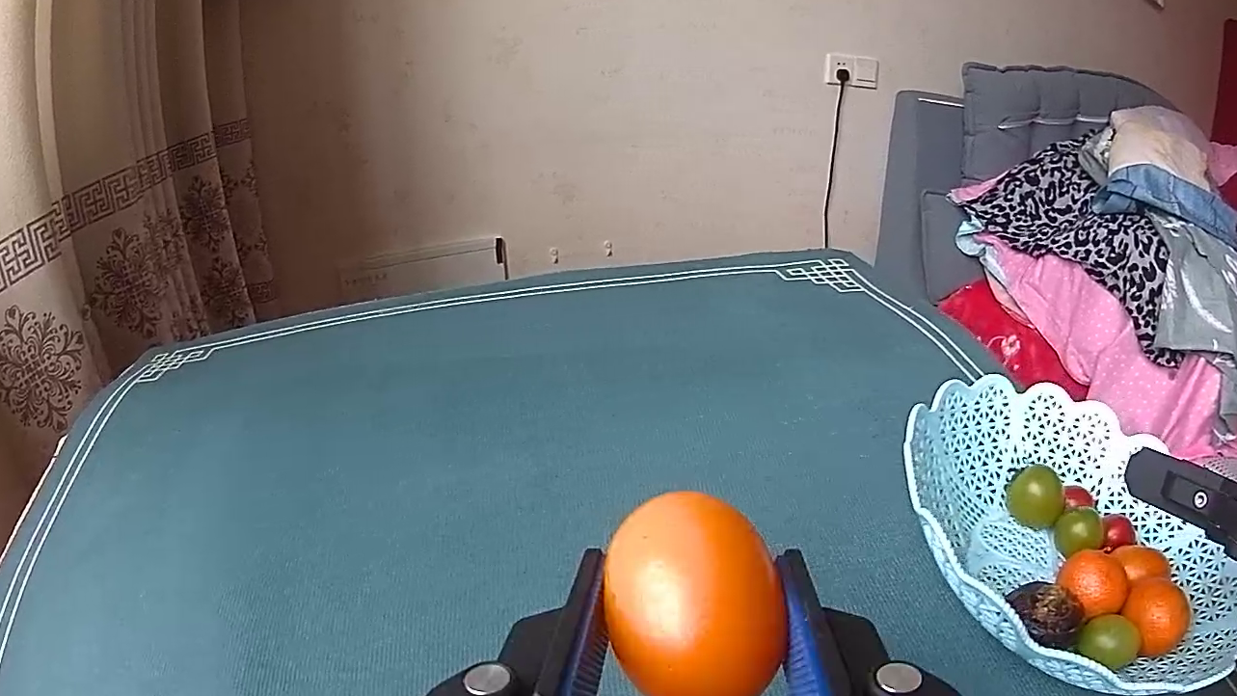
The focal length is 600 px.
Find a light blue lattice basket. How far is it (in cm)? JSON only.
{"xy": [981, 429], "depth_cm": 31.5}
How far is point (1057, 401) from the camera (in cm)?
31.7
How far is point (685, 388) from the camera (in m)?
0.400
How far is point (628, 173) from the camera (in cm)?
139.0
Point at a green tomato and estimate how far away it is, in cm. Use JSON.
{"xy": [1035, 499], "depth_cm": 28.2}
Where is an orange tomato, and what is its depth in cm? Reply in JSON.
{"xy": [692, 581], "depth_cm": 9.9}
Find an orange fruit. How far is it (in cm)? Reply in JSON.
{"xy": [1093, 577], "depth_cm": 22.3}
